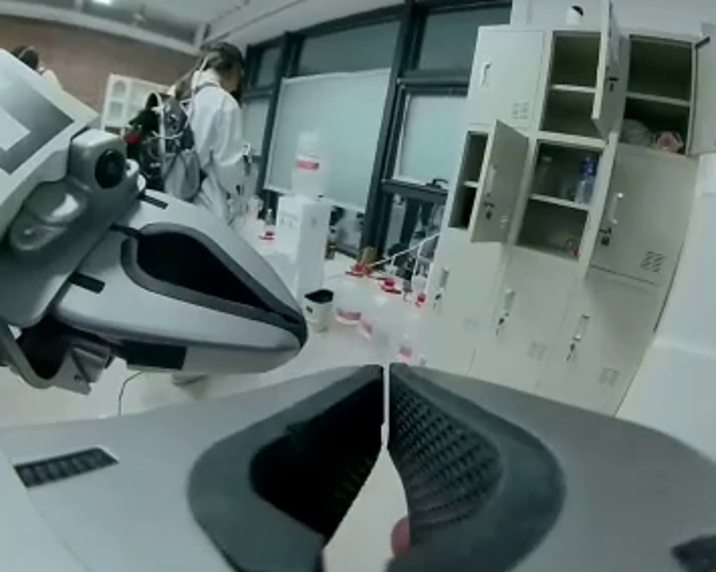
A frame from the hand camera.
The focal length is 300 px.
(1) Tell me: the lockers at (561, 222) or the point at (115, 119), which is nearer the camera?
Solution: the lockers at (561, 222)
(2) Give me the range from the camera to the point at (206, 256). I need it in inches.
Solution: 6.1 in
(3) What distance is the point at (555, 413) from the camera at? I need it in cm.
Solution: 6.9 cm
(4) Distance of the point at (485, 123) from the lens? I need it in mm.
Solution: 1077 mm
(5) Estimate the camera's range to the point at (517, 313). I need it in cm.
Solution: 117.1 cm
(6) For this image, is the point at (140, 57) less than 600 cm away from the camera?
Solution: yes
